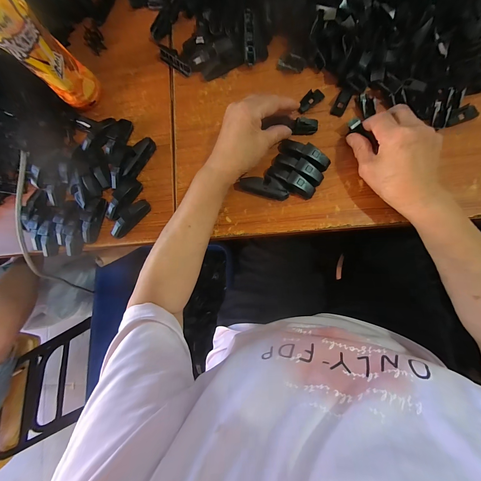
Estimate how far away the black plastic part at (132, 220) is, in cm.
35.5
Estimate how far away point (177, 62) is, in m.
0.381
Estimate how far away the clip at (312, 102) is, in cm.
34.6
